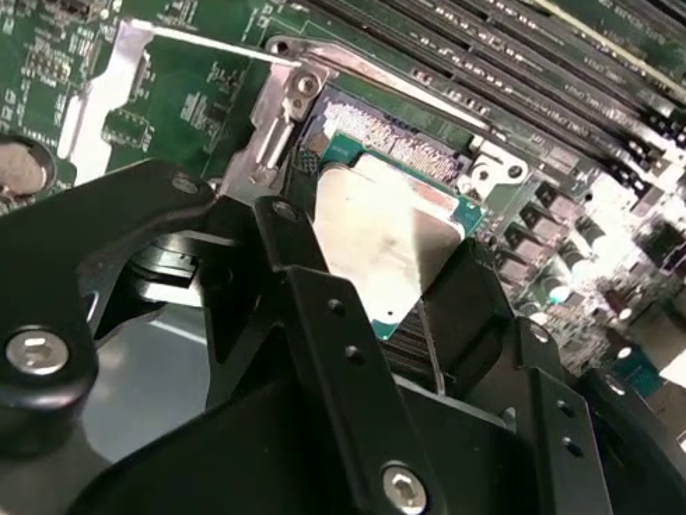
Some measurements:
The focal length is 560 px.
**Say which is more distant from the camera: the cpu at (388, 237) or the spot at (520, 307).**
the spot at (520, 307)

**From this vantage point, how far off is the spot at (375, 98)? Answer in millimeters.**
186 millimeters

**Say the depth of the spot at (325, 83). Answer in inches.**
7.1 inches

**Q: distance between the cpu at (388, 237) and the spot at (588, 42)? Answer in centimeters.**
9.4 centimeters

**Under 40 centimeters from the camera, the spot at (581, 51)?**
yes

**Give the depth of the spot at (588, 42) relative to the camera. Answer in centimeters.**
17.6 centimeters

